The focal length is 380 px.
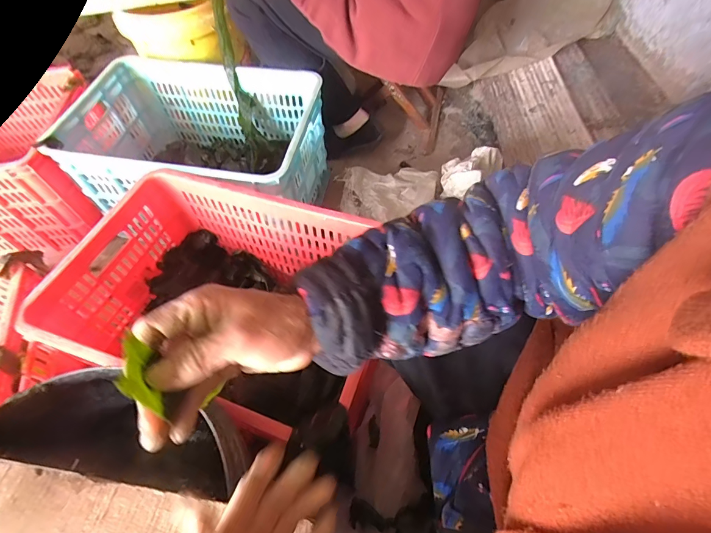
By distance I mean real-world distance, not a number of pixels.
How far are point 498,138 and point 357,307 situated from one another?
4.029 ft

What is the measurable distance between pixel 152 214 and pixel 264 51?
48.9 cm

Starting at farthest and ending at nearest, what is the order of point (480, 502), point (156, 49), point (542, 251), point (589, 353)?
point (156, 49), point (480, 502), point (542, 251), point (589, 353)

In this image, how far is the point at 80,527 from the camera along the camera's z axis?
310 mm

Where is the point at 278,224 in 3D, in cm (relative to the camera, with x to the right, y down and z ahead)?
(-14.7, -8.1, 72.6)

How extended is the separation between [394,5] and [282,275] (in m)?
0.653

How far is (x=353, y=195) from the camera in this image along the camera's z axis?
1019 mm

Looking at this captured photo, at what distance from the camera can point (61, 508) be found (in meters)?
0.318

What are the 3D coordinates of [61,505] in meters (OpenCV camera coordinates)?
(-0.246, 0.200, 0.319)

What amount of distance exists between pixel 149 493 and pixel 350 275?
0.258 meters

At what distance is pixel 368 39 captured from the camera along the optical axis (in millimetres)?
862

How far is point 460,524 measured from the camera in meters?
0.306

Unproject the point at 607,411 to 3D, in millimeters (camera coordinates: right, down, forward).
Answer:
(104, 60, 158)

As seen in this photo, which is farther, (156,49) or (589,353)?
(156,49)

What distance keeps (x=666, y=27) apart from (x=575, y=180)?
171.1 centimetres

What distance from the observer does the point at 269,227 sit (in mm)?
747

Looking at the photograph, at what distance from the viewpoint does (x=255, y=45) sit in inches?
36.30

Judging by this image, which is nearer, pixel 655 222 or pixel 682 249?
pixel 682 249

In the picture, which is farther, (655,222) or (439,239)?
(439,239)

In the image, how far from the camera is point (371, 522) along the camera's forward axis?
1.842 feet

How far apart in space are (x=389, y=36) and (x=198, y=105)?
0.545 meters

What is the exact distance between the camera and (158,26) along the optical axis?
0.967 meters

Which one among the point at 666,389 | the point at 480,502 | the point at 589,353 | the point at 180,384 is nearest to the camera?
the point at 666,389
